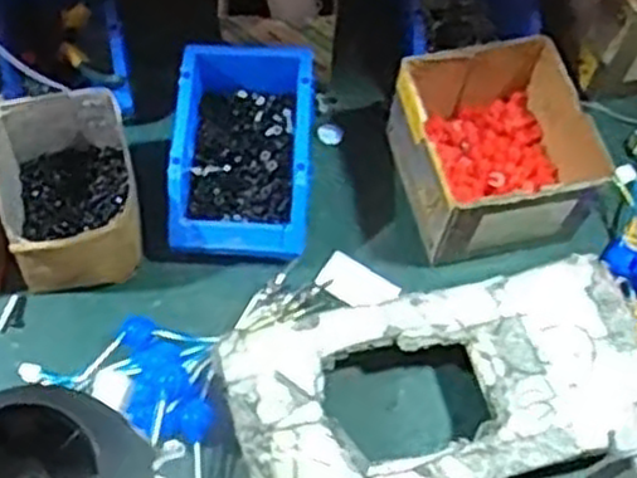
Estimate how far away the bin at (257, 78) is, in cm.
78.0
